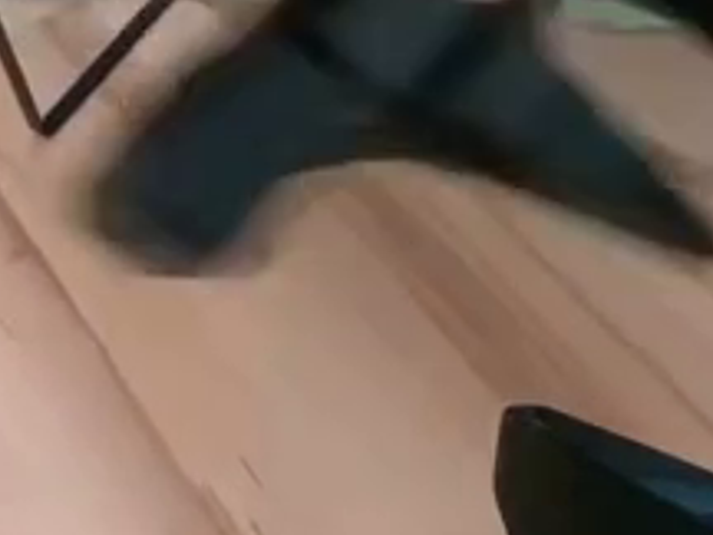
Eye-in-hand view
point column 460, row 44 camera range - 17 cm
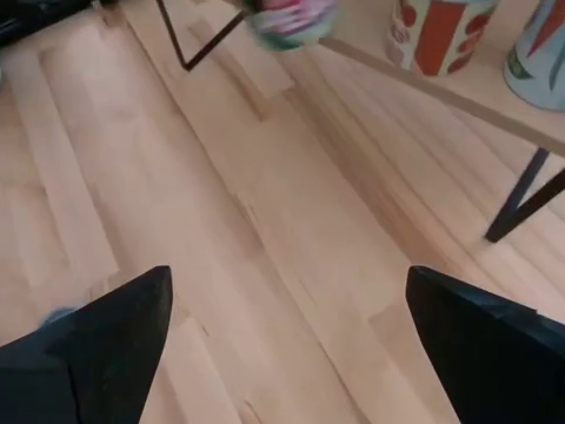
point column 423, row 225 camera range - 38 cm
